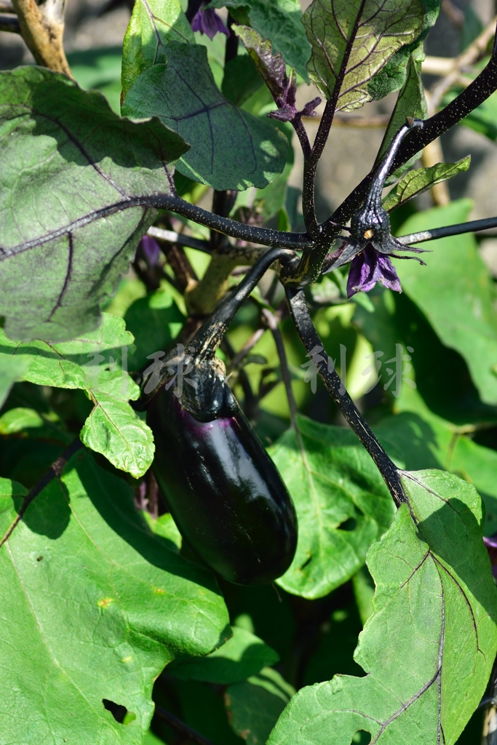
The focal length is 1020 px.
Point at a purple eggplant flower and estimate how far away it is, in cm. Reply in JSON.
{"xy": [289, 101], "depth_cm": 45.3}
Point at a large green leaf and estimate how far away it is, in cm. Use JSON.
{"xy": [331, 506], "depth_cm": 60.4}
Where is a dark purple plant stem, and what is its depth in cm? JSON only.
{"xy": [343, 396], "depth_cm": 48.5}
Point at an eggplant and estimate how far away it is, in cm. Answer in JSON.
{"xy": [220, 457], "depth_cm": 49.2}
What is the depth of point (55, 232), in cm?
43.6
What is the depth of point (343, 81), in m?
0.45
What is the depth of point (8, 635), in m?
0.49
